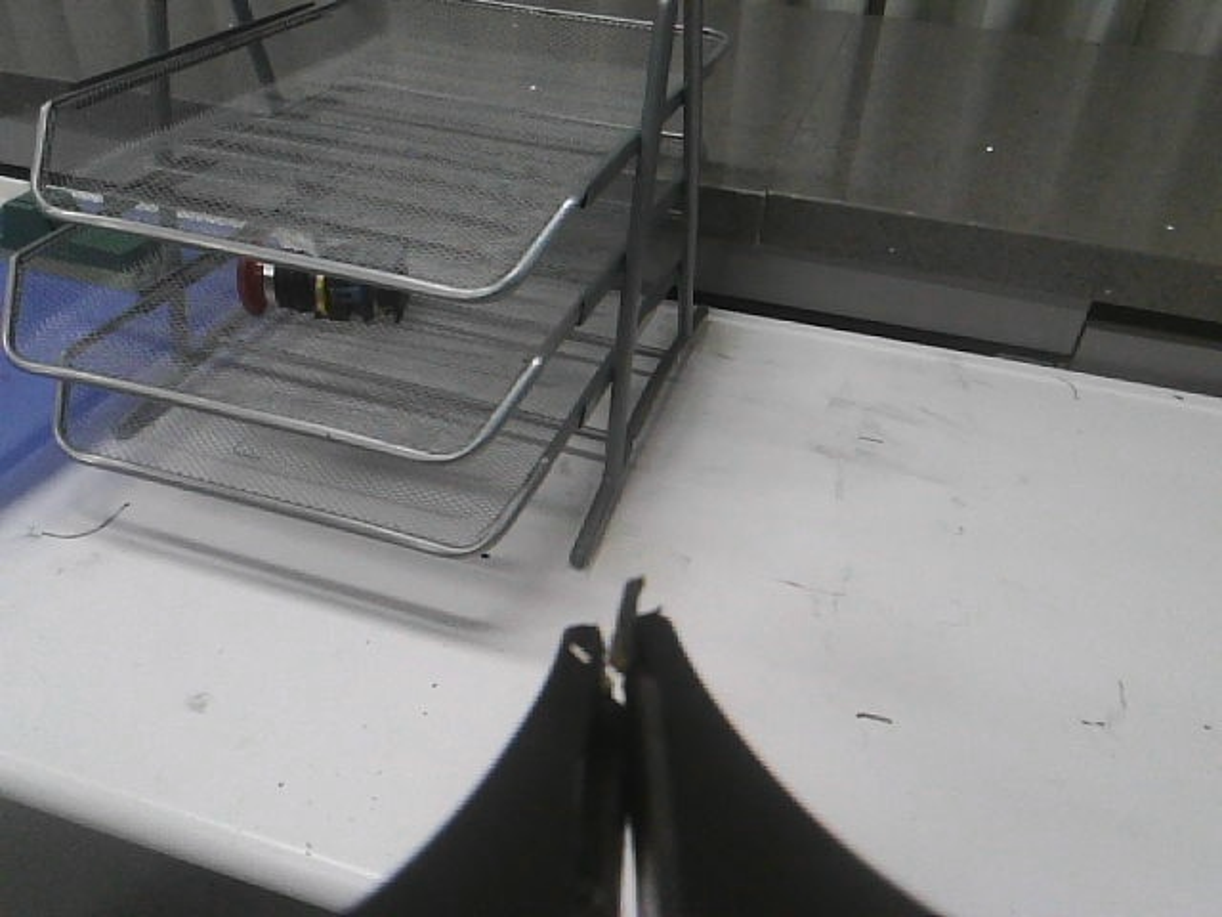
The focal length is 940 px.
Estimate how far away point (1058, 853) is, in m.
0.364
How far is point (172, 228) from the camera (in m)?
0.410
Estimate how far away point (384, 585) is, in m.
0.458
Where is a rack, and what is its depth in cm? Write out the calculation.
Position in the image: (455, 153)
Edge pixels: (60, 230), (692, 288)
Apparent size = √((692 - 60)² + (288 - 230)²) = 635 px
Real size ≈ 35.5 cm
Distance = focal length · real size / apparent size = 940 · 35.5 / 635 = 52.6 cm
